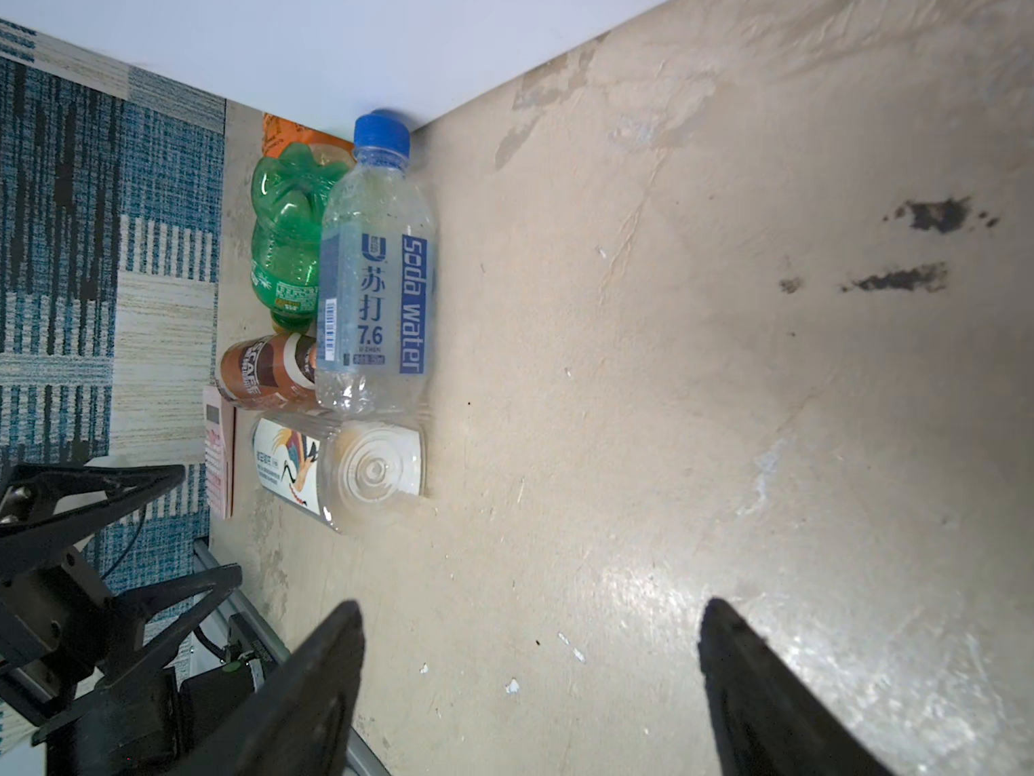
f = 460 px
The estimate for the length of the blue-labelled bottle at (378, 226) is 162 mm.
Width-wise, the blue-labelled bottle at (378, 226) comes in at 65 mm.
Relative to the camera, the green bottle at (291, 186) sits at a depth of 279 mm.
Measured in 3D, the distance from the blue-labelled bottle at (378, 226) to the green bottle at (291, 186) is 73 mm.
